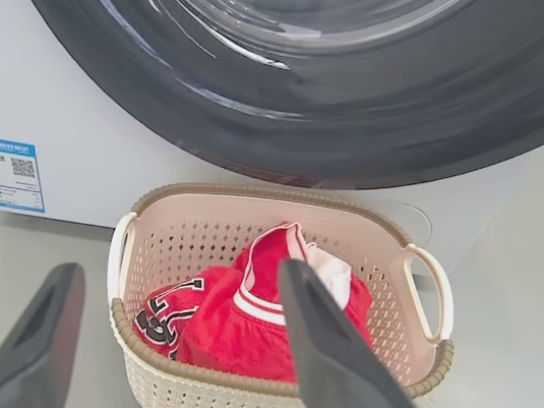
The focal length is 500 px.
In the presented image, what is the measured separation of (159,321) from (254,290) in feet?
0.312

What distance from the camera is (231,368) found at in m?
0.426

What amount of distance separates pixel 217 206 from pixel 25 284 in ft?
0.760

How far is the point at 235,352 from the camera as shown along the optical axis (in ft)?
1.417

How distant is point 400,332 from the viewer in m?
0.476

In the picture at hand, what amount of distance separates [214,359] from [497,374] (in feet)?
1.330

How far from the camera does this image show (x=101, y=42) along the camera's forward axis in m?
0.363

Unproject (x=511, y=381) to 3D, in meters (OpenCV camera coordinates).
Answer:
(0.291, 0.219, 0.662)

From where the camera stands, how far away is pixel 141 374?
0.354 m

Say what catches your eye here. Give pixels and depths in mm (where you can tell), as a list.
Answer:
- white washing machine (29,85)
- blue label (10,173)
- washing machine door (152,55)
- basket (235,406): 391 mm

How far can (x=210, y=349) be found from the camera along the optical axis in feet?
1.431

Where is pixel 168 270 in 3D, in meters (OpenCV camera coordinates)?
(-0.106, 0.069, 0.503)

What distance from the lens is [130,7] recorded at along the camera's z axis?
1.172 ft

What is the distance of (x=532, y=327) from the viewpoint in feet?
2.403
